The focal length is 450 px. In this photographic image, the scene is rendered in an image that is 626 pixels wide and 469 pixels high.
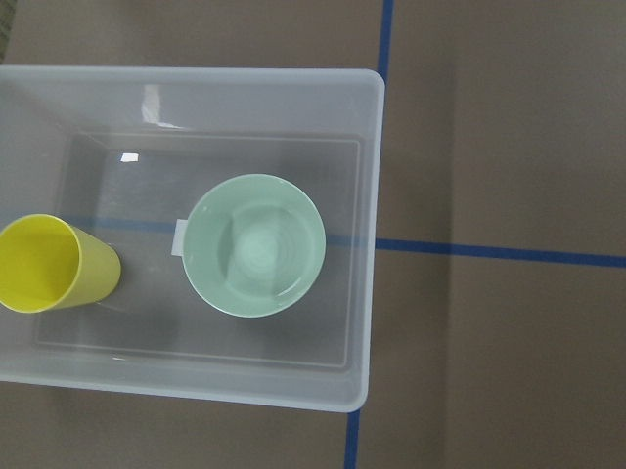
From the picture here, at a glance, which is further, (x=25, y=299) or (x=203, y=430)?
(x=203, y=430)

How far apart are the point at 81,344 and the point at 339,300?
243 millimetres

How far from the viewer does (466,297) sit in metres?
0.40

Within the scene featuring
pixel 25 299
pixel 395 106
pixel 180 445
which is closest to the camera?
pixel 25 299

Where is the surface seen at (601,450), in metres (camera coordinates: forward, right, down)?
(0.367, 0.234, 0.174)

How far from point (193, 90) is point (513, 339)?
1.112 ft

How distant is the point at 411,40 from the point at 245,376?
1.142 feet

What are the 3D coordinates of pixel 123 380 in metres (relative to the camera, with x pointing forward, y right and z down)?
(0.326, -0.136, 0.103)

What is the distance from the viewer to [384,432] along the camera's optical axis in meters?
0.38

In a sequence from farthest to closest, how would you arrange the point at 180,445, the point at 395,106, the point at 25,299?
the point at 395,106, the point at 180,445, the point at 25,299

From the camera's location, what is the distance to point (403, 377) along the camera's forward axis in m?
0.39

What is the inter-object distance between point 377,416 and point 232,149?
27.7 cm

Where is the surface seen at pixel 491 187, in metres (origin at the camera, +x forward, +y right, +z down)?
(0.410, 0.160, -0.045)

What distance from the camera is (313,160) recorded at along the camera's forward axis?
431mm

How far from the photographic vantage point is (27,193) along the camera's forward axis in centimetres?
41.7

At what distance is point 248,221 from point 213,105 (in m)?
0.11

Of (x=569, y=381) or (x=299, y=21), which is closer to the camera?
(x=569, y=381)

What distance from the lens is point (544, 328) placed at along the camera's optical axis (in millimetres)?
387

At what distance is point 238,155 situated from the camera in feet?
1.44

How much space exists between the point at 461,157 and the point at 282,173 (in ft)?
0.55

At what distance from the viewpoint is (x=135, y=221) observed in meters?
0.44

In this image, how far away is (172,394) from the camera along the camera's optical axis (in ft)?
1.00
